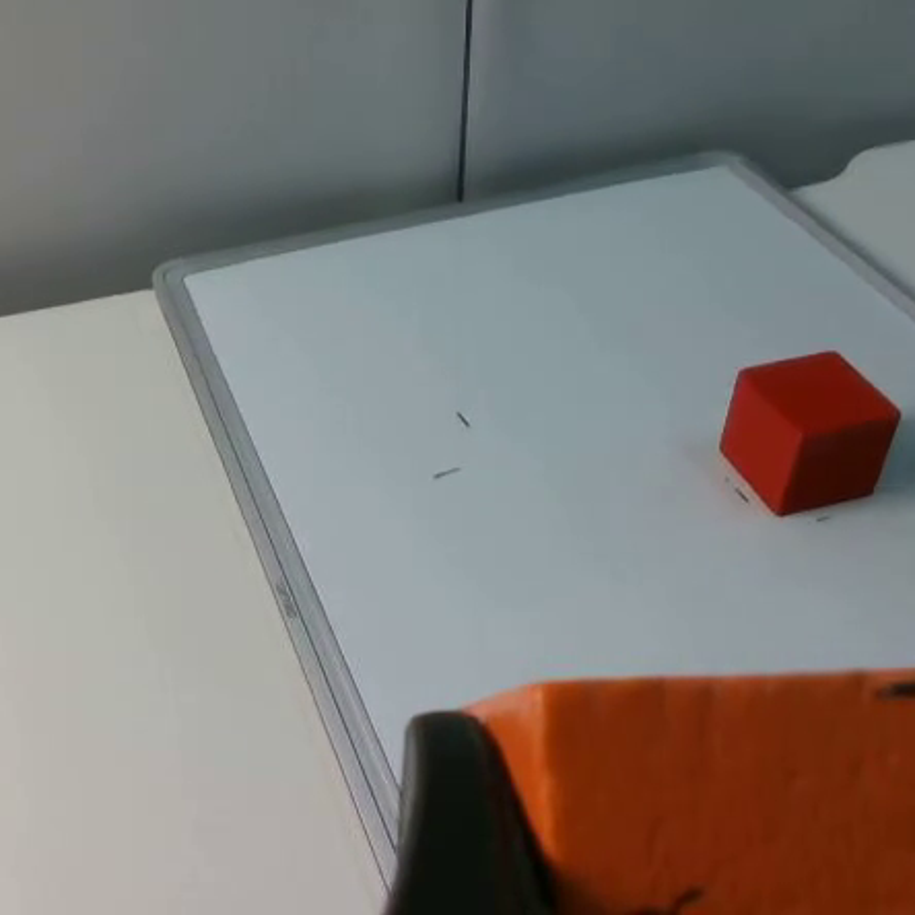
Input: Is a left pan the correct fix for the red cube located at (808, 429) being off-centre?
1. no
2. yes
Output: 1. no
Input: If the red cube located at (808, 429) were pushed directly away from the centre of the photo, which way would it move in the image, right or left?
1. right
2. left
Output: 1. right
